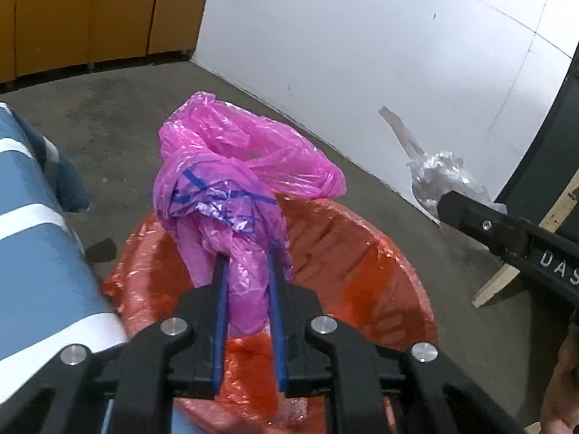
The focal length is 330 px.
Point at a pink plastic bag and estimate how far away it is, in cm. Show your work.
Pixel: (228, 159)
Endpoints: (188, 268), (275, 122)
Apparent size = √((275 − 188)² + (268 − 122)²) = 170 px
Physical size ≈ 7.3 cm
Distance = focal length × physical size / apparent size = 330 × 7.3 / 170 = 14.2 cm
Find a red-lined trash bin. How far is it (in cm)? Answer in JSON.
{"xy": [364, 281], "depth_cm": 34.6}
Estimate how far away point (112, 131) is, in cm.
125.1
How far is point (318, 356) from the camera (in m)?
0.069
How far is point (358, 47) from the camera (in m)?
1.322
